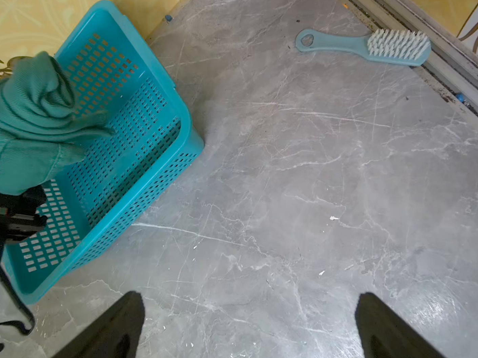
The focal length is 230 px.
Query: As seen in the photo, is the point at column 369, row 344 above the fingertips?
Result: no
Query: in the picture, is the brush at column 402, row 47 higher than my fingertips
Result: yes
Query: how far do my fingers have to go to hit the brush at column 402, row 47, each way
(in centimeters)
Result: right 19.1 centimeters, up 9.2 centimeters, forward 24.8 centimeters
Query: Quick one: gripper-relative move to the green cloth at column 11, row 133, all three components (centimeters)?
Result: left 21.9 centimeters, up 2.3 centimeters, forward 14.3 centimeters
